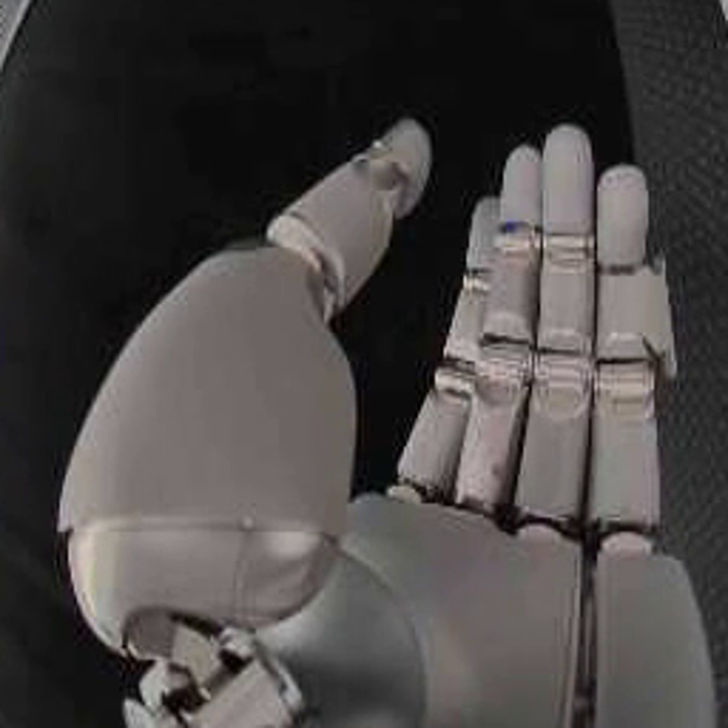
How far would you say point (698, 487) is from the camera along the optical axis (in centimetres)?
18.5

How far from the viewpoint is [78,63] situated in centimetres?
79.2

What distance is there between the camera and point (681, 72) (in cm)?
18.2

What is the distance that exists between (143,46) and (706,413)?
45.71 inches

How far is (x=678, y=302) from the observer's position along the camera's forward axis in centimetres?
21.1

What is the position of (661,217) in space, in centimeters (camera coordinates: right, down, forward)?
(22.0, -7.8, 22.7)

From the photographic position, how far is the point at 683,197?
19.8 cm

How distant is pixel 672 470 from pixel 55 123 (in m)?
1.338

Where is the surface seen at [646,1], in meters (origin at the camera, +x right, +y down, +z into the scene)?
(0.236, -0.228, 0.206)

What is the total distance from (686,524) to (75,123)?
1262 mm

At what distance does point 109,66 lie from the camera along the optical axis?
76.6 cm

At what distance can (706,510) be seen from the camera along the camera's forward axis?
0.175 meters

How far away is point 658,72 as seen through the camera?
209 mm

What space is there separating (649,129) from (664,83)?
0.108 feet

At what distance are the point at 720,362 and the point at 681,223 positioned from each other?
0.278ft

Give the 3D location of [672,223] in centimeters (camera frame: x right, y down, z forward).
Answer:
(21.8, -7.0, 21.3)

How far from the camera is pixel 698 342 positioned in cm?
19.1
